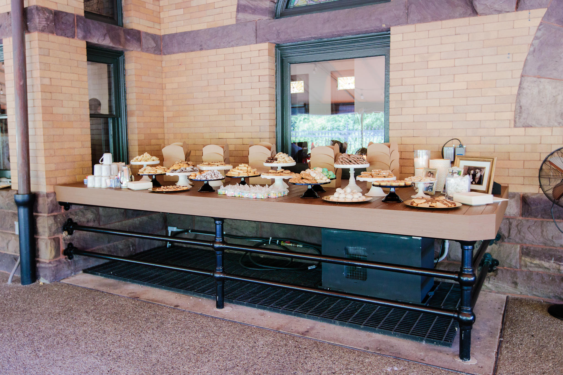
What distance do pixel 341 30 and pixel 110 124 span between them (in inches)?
128

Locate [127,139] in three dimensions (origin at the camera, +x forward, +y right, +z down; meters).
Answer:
(6.16, -2.11, -0.65)

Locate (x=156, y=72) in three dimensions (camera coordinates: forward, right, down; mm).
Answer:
(6371, -1761, -1620)

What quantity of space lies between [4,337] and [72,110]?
8.59 feet

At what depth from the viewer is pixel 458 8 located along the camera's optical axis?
453 centimetres

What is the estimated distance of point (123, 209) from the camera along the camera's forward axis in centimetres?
557

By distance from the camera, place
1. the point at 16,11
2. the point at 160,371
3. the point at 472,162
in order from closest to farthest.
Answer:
the point at 160,371 → the point at 472,162 → the point at 16,11

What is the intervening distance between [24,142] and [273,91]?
2.92 meters

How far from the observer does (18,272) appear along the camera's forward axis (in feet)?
17.5

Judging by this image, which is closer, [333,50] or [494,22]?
[494,22]

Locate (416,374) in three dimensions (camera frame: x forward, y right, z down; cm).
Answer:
(308, 92, 128)

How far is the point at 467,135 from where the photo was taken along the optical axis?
4617 millimetres

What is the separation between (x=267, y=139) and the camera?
5.77m

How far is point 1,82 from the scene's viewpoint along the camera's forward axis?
5.55 m

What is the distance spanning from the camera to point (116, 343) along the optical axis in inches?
141

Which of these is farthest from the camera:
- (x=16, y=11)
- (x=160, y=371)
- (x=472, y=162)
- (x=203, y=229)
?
(x=203, y=229)

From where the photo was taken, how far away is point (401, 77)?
4.86m

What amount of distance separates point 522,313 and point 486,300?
1.24ft

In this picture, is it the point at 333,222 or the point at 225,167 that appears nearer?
the point at 333,222

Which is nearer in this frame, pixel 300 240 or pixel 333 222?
pixel 333 222

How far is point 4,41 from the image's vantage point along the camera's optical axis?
16.7 ft

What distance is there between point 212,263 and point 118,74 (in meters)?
2.83

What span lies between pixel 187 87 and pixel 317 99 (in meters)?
1.89
